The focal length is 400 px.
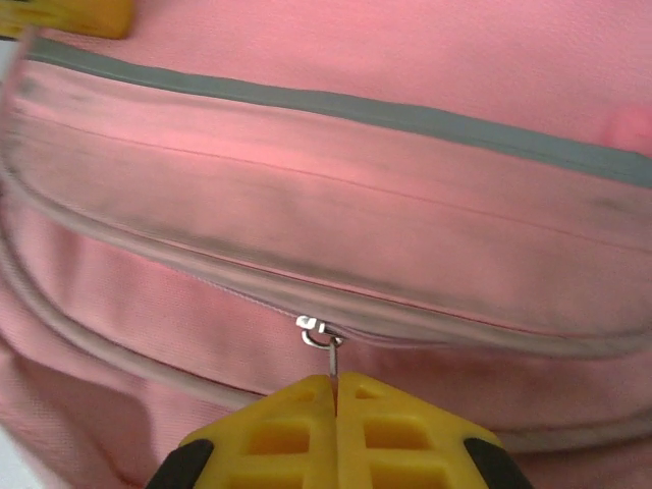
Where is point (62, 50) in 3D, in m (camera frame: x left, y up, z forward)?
(0.091, 0.069, 0.138)

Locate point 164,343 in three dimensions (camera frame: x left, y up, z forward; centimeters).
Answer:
(4.6, -2.7, 11.5)

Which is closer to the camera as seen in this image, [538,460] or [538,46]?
[538,460]

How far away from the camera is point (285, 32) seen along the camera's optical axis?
13.4cm

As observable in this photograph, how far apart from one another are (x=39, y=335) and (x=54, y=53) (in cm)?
9.6

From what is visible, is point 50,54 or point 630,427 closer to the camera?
point 630,427

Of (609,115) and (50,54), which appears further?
(50,54)

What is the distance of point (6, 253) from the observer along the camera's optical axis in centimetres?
12.4

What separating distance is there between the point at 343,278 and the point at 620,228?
7.5cm

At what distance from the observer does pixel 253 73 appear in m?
0.130

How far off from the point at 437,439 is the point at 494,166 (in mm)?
80

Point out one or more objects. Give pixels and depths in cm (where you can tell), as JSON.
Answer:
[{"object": "silver slider", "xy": [314, 327]}, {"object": "grey reflective strip", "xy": [337, 105], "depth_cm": 12.5}]

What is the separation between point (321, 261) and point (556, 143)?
0.248ft

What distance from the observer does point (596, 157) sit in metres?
0.112

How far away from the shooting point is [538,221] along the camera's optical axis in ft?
0.357

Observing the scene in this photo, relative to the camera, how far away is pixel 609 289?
0.103m

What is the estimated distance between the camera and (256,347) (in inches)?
4.62

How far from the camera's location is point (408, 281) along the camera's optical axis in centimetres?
10.6
